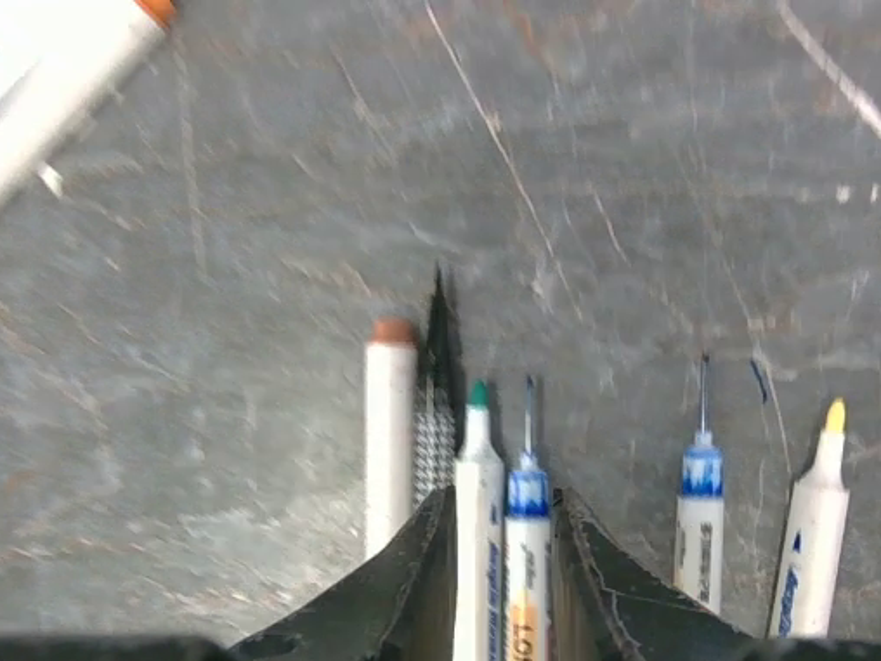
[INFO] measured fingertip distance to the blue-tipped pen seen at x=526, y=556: 3.9 cm
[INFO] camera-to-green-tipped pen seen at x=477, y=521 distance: 18.6 cm
